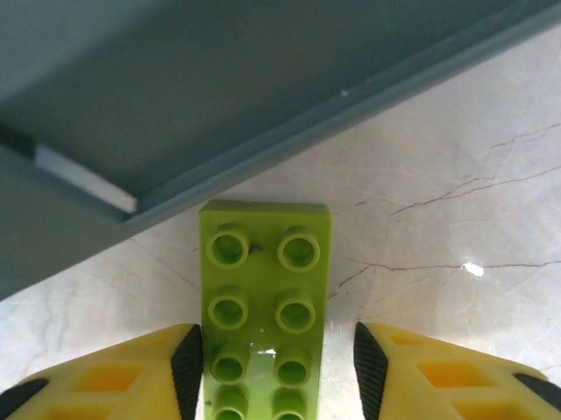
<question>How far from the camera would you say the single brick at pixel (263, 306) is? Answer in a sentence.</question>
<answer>The distance between the camera and the single brick at pixel (263, 306) comes out to 3.3 in.</answer>
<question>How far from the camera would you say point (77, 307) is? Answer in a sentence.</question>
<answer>The distance between the camera and point (77, 307) comes out to 3.9 in.</answer>
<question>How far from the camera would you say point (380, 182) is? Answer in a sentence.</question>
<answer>The distance between the camera and point (380, 182) comes out to 3.4 in.</answer>
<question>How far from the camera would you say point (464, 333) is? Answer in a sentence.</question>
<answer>The distance between the camera and point (464, 333) comes out to 3.8 in.</answer>
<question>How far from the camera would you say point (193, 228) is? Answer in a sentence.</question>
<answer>The distance between the camera and point (193, 228) comes out to 3.6 in.</answer>
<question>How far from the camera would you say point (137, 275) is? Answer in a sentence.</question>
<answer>The distance between the camera and point (137, 275) comes out to 3.8 in.</answer>
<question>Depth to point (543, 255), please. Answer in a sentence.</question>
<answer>Seen from the camera, point (543, 255) lies at a depth of 3.5 in.</answer>
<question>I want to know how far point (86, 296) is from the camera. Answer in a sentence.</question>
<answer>The distance between the camera and point (86, 296) comes out to 3.9 in.</answer>
